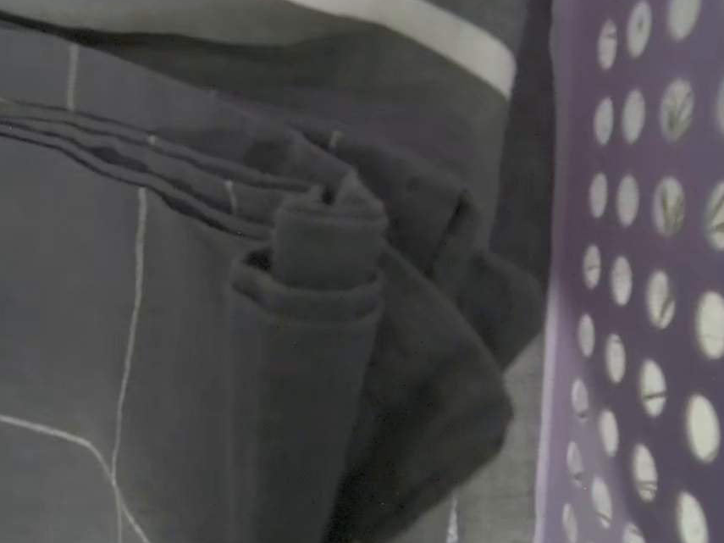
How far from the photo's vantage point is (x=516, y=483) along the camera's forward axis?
16.5cm

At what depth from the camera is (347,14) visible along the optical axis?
0.13 m

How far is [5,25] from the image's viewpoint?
0.12 metres

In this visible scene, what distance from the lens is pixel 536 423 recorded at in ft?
0.53

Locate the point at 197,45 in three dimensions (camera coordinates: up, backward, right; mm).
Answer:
(49, -128, -39)

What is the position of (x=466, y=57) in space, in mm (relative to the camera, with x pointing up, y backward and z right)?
(44, -128, 22)

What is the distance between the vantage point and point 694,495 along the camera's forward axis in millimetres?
87

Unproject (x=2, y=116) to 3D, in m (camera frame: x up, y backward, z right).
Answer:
(0.033, -0.121, -0.083)

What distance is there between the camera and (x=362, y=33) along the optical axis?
12.8cm

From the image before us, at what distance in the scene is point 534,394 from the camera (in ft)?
0.52

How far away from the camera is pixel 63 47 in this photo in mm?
123

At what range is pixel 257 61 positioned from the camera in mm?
129
